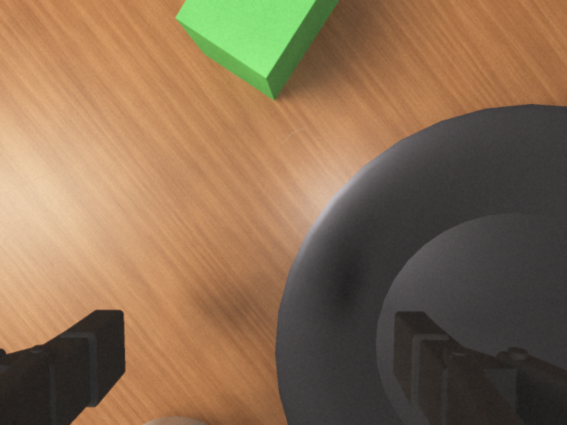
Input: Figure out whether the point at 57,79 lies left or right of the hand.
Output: left
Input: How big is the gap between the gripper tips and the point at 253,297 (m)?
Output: 0.036
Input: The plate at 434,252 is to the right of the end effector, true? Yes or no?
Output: yes
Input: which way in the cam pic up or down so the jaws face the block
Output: up
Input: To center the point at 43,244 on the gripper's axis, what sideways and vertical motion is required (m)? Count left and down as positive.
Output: 0.096, -0.028
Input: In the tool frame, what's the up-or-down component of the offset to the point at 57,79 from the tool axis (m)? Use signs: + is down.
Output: -0.099
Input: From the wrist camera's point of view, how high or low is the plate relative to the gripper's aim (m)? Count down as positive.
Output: -0.027
